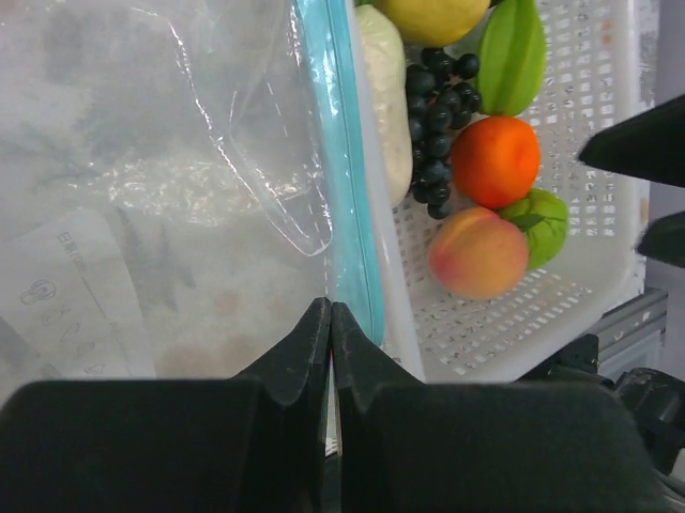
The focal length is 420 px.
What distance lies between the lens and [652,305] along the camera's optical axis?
0.63m

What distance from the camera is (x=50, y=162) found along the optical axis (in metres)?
0.23

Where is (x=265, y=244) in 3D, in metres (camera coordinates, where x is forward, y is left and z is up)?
(0.300, 0.049, 0.012)

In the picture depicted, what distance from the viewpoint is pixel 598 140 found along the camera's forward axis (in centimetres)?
17.7

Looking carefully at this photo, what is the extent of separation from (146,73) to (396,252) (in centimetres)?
18.1

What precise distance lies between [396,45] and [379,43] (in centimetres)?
1.4

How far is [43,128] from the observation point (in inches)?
8.88

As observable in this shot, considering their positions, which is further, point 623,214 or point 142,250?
point 623,214

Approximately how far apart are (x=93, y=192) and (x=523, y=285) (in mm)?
347

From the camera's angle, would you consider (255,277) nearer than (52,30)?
No

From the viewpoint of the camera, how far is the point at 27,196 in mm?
226

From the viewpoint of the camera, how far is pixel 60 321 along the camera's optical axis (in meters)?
0.24

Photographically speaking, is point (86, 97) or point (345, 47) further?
point (86, 97)

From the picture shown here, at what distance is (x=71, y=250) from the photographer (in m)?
0.24

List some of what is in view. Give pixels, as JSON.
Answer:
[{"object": "zipper", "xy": [344, 170]}]

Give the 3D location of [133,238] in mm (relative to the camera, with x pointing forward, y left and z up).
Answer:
(256, 123, 13)

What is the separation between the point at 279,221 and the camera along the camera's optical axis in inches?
11.93

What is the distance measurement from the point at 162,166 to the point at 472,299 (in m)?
0.25
